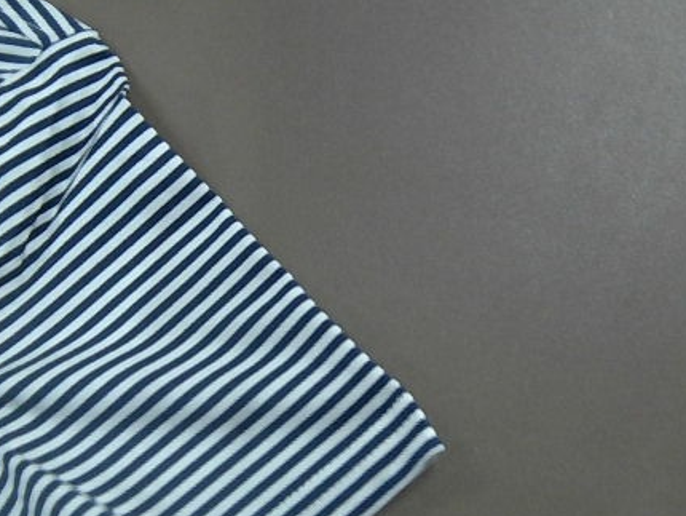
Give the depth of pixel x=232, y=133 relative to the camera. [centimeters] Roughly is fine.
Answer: Approximately 26 cm
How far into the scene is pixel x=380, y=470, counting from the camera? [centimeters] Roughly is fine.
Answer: Approximately 22 cm
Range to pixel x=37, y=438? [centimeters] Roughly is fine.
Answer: Approximately 24 cm
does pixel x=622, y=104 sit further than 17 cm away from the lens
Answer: Yes
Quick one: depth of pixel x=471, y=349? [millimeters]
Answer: Approximately 231 mm
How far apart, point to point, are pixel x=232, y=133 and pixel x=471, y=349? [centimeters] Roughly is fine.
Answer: Approximately 11 cm
